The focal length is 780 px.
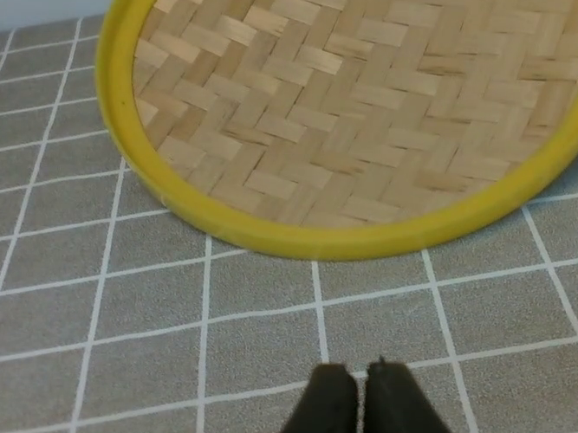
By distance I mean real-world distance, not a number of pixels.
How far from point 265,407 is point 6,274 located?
0.494ft

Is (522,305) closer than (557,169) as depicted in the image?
Yes

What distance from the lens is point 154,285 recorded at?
1.131 feet

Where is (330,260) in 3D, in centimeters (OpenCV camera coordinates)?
(1.8, 1.9, 33.6)

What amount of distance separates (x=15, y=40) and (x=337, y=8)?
24.7 centimetres

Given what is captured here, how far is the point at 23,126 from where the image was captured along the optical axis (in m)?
0.465

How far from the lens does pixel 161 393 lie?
299mm

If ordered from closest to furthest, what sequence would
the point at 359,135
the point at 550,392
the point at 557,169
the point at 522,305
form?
1. the point at 550,392
2. the point at 522,305
3. the point at 557,169
4. the point at 359,135

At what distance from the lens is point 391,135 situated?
37.5 centimetres

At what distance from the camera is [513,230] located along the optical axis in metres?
0.330

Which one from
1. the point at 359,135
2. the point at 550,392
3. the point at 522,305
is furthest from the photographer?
the point at 359,135

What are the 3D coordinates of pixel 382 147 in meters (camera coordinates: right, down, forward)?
(0.045, -0.033, 0.371)

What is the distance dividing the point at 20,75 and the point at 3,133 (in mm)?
67

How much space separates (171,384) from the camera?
0.301 meters

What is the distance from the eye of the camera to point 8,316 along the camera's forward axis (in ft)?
1.132

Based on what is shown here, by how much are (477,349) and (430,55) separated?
0.569 ft

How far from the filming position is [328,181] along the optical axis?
36.3 cm

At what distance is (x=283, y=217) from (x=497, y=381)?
0.405ft

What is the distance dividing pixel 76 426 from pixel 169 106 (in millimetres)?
168

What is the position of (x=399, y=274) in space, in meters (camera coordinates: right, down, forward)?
(0.046, 0.024, 0.323)

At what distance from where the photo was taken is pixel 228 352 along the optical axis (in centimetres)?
30.8

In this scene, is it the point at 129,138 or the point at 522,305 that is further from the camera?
the point at 129,138
